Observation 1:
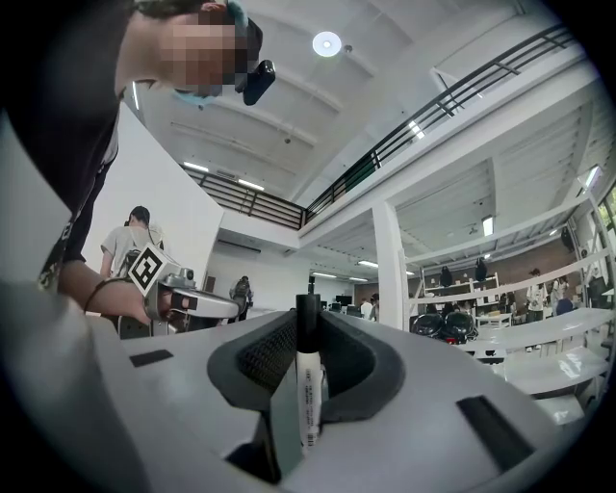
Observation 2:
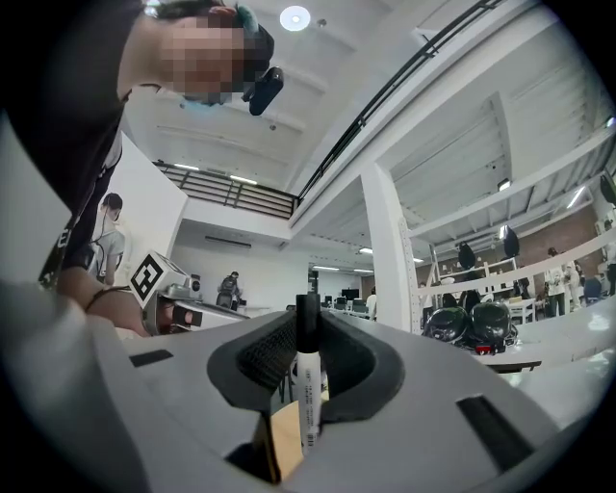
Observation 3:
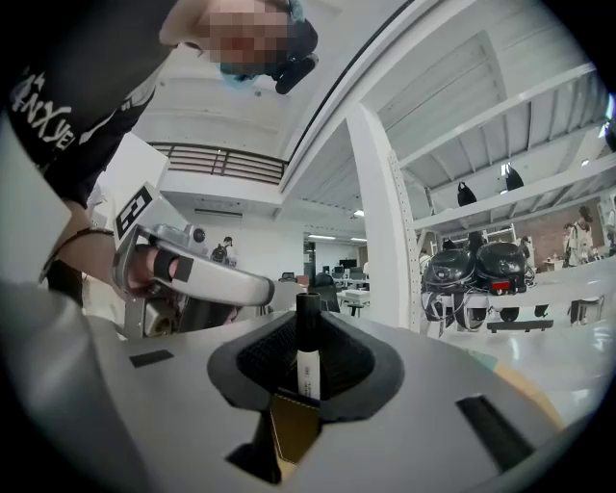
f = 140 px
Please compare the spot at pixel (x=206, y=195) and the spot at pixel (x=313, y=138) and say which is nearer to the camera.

The spot at pixel (x=313, y=138)

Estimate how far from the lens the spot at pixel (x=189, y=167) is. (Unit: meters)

2.44 m

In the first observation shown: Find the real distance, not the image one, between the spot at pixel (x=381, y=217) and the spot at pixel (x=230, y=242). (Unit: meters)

3.63 m

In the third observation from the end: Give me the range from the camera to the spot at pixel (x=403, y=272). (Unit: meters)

1.39 m

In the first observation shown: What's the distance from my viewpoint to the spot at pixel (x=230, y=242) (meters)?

3.69 m

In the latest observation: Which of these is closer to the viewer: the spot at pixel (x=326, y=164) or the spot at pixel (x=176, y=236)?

The spot at pixel (x=176, y=236)

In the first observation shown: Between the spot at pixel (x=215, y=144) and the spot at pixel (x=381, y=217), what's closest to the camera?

The spot at pixel (x=381, y=217)

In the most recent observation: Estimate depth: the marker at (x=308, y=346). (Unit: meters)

0.10 m

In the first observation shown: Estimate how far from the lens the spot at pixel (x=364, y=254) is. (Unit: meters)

4.09 m

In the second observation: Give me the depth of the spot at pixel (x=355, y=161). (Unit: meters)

1.50 m

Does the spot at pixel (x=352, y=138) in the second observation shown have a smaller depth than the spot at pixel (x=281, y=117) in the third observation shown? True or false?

True

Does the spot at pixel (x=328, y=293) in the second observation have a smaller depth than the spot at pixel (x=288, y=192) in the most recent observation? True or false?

False

